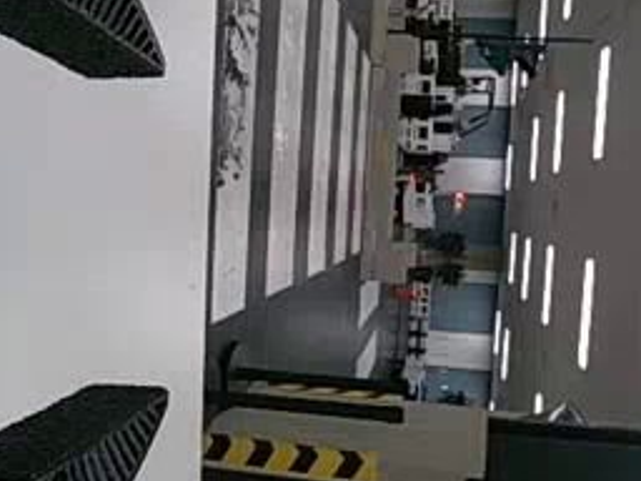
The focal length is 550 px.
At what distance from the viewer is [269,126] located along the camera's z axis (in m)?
3.05

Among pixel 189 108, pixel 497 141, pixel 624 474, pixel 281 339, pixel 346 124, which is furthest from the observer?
pixel 497 141

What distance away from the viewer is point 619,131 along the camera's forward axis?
5.24 metres

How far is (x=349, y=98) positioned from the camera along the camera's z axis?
17.211ft

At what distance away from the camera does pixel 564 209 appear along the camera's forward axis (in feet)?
24.51

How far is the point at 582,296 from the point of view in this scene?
6263mm

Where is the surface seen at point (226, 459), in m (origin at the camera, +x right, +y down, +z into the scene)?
(-0.388, 0.920, 2.338)

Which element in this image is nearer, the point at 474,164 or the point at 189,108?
the point at 189,108

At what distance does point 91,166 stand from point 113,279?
0.314 ft

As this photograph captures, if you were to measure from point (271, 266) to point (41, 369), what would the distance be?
2914 millimetres

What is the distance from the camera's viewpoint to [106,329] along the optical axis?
0.46 meters

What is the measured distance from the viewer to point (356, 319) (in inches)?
257.58

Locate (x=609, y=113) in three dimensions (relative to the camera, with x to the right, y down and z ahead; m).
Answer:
(3.134, -1.372, 5.601)

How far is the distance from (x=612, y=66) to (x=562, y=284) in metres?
3.01

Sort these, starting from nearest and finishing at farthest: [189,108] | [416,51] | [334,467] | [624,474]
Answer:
[189,108] < [624,474] < [334,467] < [416,51]

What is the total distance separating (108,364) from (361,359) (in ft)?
22.95

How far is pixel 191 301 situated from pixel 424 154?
912.6 cm

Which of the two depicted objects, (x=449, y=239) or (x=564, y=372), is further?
(x=449, y=239)

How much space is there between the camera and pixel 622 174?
5093mm

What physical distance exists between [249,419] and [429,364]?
958.9cm

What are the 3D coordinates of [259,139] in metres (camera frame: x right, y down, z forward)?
(-0.320, -0.541, 2.920)

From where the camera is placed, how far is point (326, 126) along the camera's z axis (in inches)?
172.94

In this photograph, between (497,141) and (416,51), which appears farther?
(497,141)
